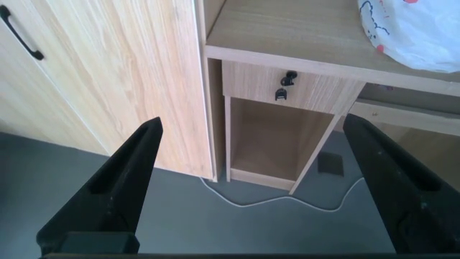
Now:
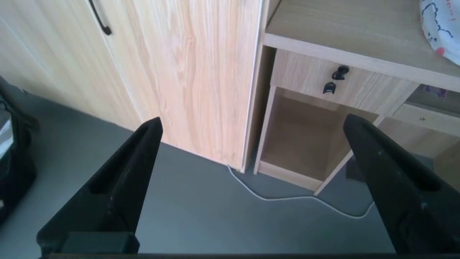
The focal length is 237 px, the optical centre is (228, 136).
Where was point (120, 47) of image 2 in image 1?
[58, 71]
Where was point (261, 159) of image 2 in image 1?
[232, 167]
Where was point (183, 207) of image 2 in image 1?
[157, 227]
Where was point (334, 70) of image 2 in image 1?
[282, 76]
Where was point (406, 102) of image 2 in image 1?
[357, 100]
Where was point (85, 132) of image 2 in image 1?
[43, 161]
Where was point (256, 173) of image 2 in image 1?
[229, 180]
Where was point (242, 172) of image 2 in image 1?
[215, 181]
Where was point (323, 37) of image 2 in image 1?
[266, 44]
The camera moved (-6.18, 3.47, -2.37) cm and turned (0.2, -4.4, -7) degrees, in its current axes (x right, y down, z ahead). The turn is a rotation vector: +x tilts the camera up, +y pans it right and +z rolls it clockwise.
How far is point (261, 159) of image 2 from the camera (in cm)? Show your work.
Match in image 1: (232, 167)
Lens distortion: small
With the camera's turn undone = (232, 167) rotated by (-0.2, 4.4, 7) degrees = (246, 169)
Parallax in x = 246 - 261 = -15 px
Pixels from centre = 246 - 228 = 18 px
Depth = (focal length * move right - pixels from centre * move ahead) / parallax = (237 * (-6.18) - 18 * (-2.37)) / (-15) = (-1464.66 - (-42.66)) / (-15) = -1422 / (-15) = 94.8 cm
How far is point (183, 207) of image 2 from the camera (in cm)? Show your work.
Match in image 1: (157, 227)
Lens distortion: small
With the camera's turn undone = (157, 227) rotated by (-0.2, 4.4, 7) degrees = (166, 218)
Parallax in x = 166 - 183 = -17 px
Pixels from centre = 166 - 228 = -62 px
Depth = (focal length * move right - pixels from centre * move ahead) / parallax = (237 * (-6.18) - (-62) * (-2.37)) / (-17) = (-1464.66 - 146.94) / (-17) = -1611.6 / (-17) = 94.8 cm
